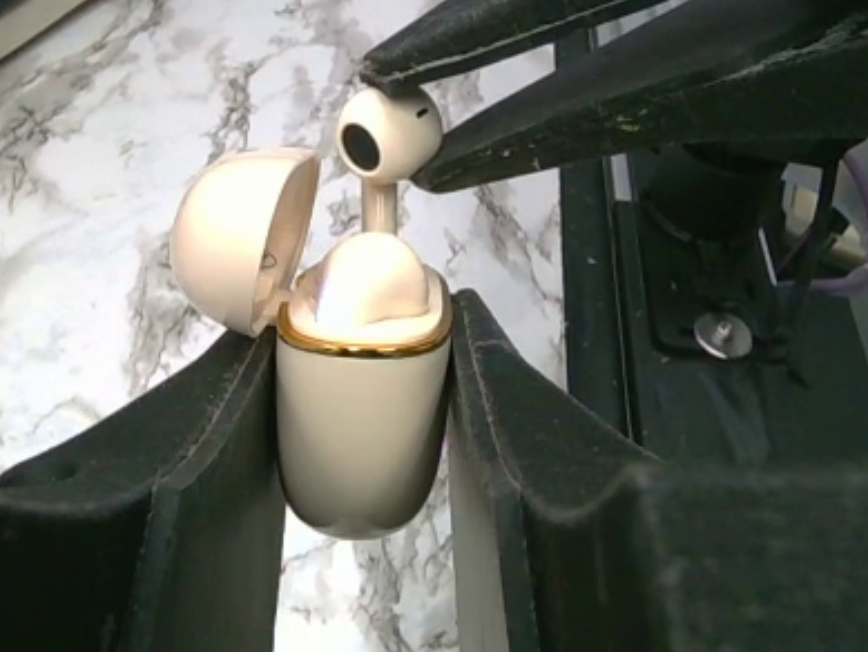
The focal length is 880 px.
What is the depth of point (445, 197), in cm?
51.0
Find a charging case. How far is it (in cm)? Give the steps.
Pixel: (360, 391)
Edges: (246, 152), (422, 503)
Span in pixels = sqrt((422 - 246)**2 + (503 - 152)**2) = 393 px
Real span ~ 5.0 cm
Distance from the camera = focal length * real span / span in pixels = 880 * 5.0 / 393 = 11.2 cm
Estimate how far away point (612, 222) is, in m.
0.511
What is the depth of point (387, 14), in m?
0.640
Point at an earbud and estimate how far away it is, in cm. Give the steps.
Pixel: (389, 135)
Edges: (338, 132), (413, 172)
Span in pixels = sqrt((413 - 338)**2 + (172 - 132)**2) = 85 px
Real span ~ 1.3 cm
Distance from the camera = focal length * real span / span in pixels = 880 * 1.3 / 85 = 13.5 cm
